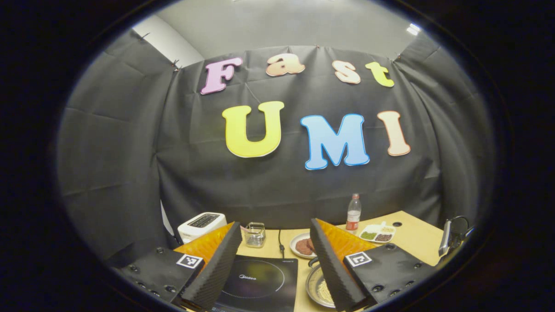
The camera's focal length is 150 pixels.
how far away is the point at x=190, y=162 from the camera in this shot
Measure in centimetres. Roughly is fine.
75 cm

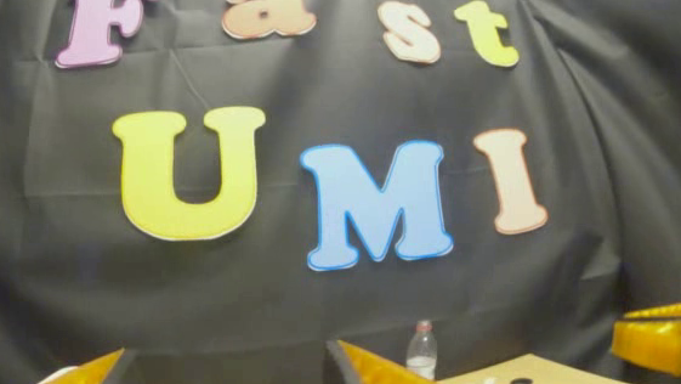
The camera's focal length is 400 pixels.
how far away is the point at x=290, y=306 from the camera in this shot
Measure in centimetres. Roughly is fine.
82 cm

